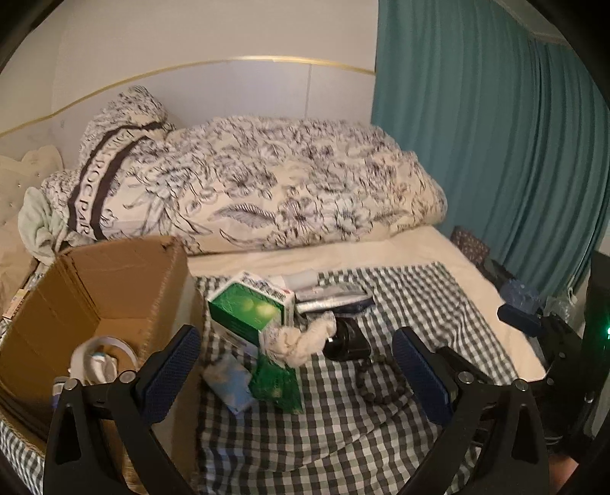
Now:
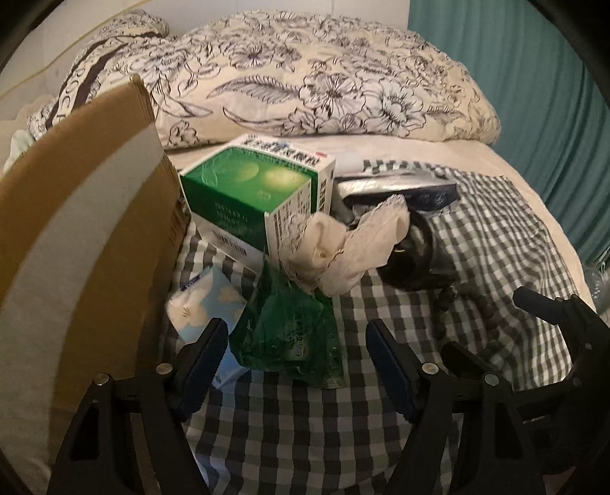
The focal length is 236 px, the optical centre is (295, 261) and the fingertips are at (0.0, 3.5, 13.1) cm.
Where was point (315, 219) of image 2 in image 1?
[282, 331]
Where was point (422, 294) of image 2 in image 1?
[350, 363]
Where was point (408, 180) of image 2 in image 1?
[339, 298]
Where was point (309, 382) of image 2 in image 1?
[283, 409]
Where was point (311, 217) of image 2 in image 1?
[280, 329]
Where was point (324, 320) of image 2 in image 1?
[290, 379]
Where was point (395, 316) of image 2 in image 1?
[332, 377]
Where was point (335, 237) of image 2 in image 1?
[293, 337]
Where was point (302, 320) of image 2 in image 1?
[278, 379]
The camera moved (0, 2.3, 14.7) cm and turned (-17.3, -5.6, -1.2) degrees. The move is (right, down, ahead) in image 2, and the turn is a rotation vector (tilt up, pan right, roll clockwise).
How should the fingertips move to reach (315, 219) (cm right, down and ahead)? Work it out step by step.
In image 1: (282, 331)
Lens distortion: too large to triangulate
Depth: about 13.8 cm
Right of the camera = (x - centre x) * depth / focal length = (315 - 295) * 13.8 / 236 = 1.2 cm
Down from the camera = (y - centre y) * depth / focal length = (219 - 261) * 13.8 / 236 = -2.5 cm
Offset = (right, down, depth) - fingertips = (1.2, -2.5, 13.8) - (0.0, 3.5, 13.1) = (1.2, -6.0, 0.7) cm
If I closed now, would that point be between the fingertips? no
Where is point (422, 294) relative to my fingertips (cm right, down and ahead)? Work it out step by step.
In image 1: (350, 363)
Lens distortion: too large to triangulate
Depth: about 17.2 cm
Right of the camera: about 10.5 cm
Down from the camera: about 2.8 cm
Offset = (right, down, depth) - fingertips = (10.5, 2.8, 17.2) - (0.0, 3.5, 13.1) = (10.5, -0.7, 4.1) cm
If I closed now, would that point be between the fingertips? no
